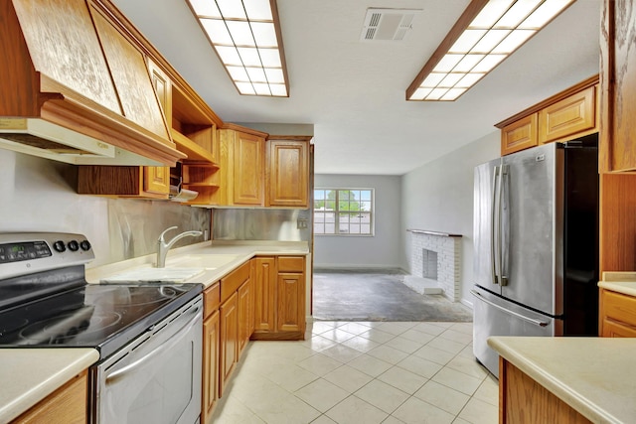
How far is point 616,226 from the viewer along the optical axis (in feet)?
6.03

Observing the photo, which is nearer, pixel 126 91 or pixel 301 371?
pixel 126 91

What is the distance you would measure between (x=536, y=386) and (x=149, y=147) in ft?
5.37

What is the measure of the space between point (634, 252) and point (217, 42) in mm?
2932

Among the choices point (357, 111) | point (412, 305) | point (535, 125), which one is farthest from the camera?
point (412, 305)

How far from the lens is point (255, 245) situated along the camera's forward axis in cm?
364

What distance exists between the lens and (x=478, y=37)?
179 centimetres

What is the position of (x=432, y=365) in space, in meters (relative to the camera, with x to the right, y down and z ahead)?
(1.01, 1.35, 2.57)

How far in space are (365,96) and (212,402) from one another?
8.83 feet

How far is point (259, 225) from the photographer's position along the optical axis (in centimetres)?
371

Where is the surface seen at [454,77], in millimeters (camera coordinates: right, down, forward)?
(1094, -1074, 2352)

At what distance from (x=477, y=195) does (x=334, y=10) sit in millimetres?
1972

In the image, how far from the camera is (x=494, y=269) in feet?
7.76

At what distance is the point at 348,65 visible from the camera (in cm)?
220

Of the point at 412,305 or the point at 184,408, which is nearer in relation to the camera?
the point at 184,408

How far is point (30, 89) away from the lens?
0.82 metres

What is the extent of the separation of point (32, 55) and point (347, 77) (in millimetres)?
2006

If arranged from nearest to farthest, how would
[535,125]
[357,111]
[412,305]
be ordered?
[535,125], [357,111], [412,305]

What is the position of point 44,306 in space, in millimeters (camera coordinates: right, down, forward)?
(-1084, 374, 1163)

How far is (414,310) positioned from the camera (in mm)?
4191

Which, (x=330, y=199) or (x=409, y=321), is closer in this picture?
(x=409, y=321)

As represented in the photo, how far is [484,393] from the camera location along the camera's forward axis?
2.17 meters

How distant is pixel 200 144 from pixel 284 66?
4.13ft
